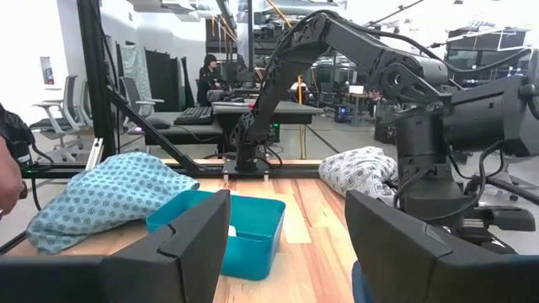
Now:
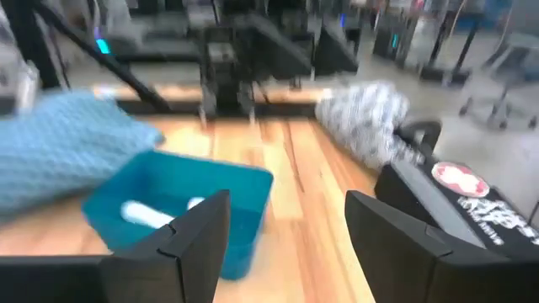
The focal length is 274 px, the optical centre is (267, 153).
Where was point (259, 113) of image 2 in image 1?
[272, 176]
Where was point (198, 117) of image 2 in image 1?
[222, 177]
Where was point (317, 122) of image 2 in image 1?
[321, 180]
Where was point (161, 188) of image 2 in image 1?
hidden
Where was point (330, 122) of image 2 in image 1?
[331, 176]
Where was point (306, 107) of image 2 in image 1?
[312, 169]
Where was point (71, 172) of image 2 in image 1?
[133, 203]
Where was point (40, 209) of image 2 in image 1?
[101, 235]
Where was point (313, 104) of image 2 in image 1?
[317, 166]
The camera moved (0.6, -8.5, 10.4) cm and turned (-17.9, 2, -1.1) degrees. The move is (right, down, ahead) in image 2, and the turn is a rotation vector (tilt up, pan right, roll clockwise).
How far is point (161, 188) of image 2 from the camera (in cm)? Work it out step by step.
Match in image 1: hidden, so can't triangulate
Depth by eye ≈ 38.6 cm
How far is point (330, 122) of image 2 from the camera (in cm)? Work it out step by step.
Match in image 1: (331, 176)
Lens distortion: small
With the camera's turn undone = (331, 176) rotated by (17.9, -2, 1.1) degrees = (323, 91)
Shift in y = 91 − 122 = -31 px
Pixels from centre = 91 − 153 = -62 px
Depth = (focal length × move down − pixels from centre × move ahead) / shift = (274 × (-8.5) − (-62) × 10.4) / (-31) = (-2329 − (-644.8)) / (-31) = -1684.2 / (-31) = 54.3 cm
